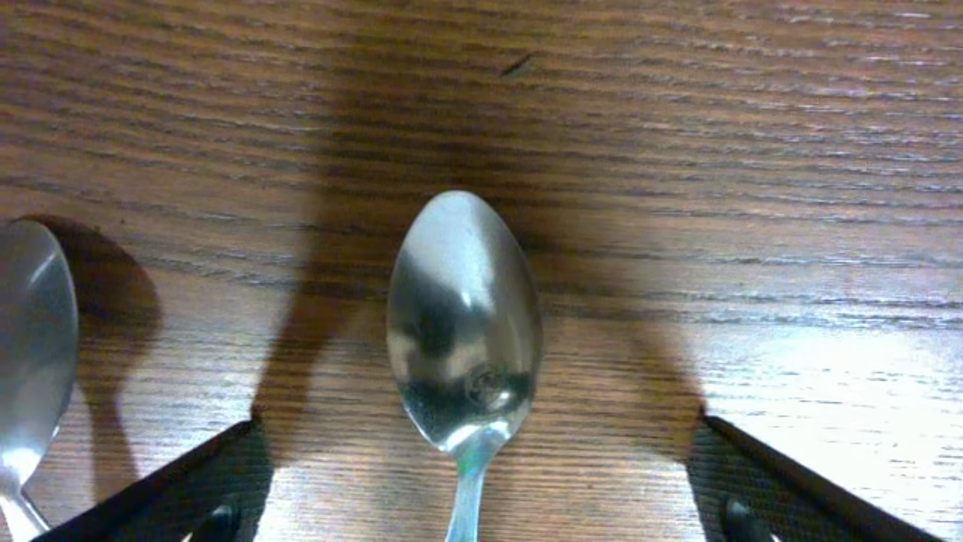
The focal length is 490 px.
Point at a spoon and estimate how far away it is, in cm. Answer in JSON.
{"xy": [462, 347], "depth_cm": 7.7}
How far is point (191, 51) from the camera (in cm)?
7.5
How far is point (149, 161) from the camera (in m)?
0.080
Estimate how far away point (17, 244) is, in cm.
8.1
